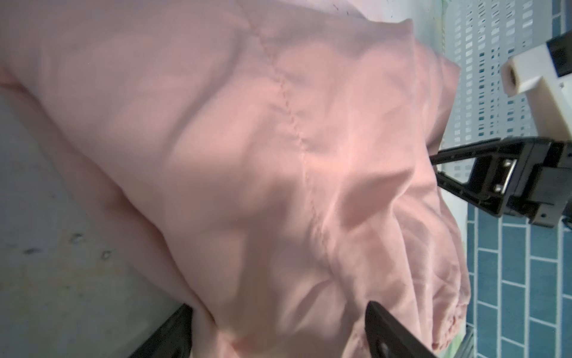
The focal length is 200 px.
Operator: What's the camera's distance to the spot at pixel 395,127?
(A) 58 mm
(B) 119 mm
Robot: (B)
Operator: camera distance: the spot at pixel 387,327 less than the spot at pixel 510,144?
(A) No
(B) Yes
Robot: (B)
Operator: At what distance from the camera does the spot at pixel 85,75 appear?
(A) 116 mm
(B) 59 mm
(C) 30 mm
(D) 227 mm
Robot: (B)
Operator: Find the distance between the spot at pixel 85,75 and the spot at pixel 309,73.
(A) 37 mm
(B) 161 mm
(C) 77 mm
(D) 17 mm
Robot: (C)
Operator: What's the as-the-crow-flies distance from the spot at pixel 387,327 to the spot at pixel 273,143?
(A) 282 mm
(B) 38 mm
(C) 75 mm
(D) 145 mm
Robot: (C)
